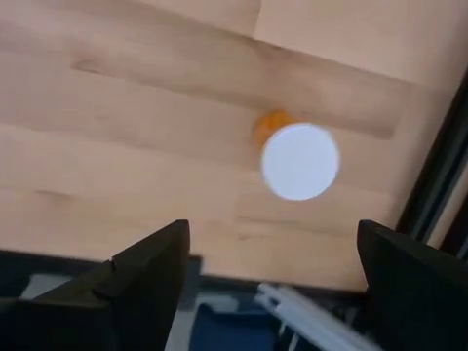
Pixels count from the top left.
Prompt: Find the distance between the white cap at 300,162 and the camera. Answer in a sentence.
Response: Looking through the camera, the white cap at 300,162 is about 17.9 cm away.

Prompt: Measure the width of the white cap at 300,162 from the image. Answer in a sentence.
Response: Width-wise, the white cap at 300,162 comes in at 4.4 cm.

